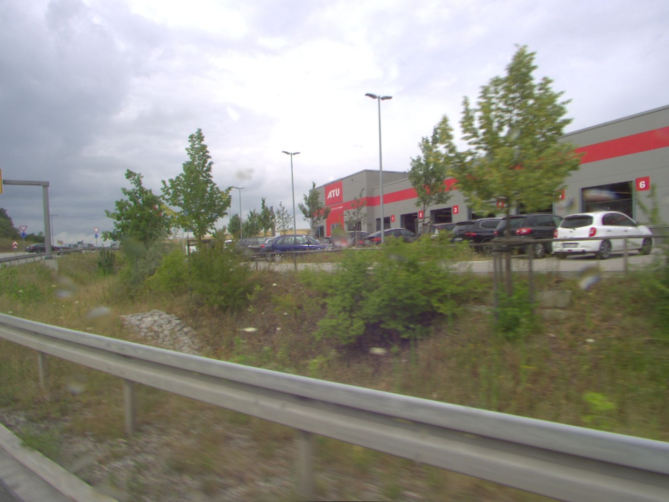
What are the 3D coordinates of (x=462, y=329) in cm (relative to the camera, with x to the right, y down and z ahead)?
(269, 159, 855)

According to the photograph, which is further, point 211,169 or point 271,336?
point 211,169

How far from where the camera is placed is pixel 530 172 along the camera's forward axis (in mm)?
6854

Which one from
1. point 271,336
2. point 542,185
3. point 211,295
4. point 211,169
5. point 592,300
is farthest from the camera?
point 211,169

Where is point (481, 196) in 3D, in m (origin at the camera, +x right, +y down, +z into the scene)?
(3.15, -1.13, 8.76)

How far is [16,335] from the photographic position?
501 centimetres

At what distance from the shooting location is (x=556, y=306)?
28.0 feet

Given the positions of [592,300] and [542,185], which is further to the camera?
[592,300]

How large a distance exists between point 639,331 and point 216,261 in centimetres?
1075

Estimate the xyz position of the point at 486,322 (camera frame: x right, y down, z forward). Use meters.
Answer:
(3.21, 1.44, 8.54)

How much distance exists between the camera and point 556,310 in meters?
8.43

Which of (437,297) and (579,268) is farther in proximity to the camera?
(579,268)

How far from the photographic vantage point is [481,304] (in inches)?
364

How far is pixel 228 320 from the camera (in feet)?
40.2

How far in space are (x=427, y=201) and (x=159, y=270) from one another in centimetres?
1212

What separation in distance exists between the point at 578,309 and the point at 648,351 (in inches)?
53.3

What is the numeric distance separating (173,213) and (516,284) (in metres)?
10.1

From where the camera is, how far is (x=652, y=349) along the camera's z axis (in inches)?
260

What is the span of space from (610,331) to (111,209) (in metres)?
21.4

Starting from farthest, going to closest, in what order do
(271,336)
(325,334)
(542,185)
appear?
(271,336) → (325,334) → (542,185)

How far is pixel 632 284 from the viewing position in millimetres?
8088

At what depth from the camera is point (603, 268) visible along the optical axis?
1011cm

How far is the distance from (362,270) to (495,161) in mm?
3608
